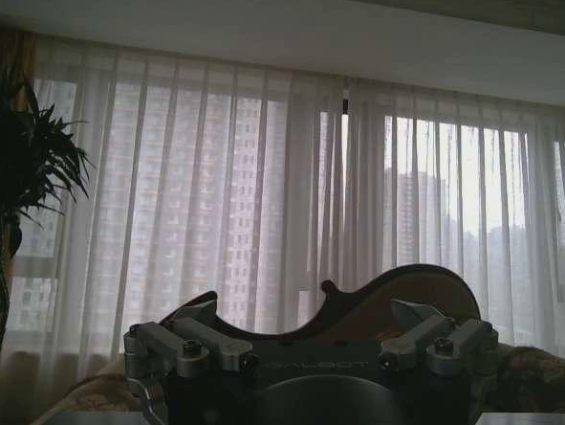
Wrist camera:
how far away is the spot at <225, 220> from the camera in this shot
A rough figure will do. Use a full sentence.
Seen from the camera, the spot at <225, 220> lies at a depth of 2.3 metres.

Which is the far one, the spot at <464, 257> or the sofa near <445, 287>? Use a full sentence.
In this photo, of the spot at <464, 257> and the sofa near <445, 287>, the more distant one is the spot at <464, 257>.

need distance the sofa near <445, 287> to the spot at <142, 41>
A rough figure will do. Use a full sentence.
The 3D distance between the sofa near <445, 287> and the spot at <142, 41> comes to 2.1 metres.

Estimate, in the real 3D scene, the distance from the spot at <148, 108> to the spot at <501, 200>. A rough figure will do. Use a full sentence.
Measured in 3D, the distance from the spot at <148, 108> to the spot at <501, 200> is 2.4 metres.

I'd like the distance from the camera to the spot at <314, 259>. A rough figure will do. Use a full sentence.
Along the camera's viewing axis, the spot at <314, 259> is 2.3 metres out.

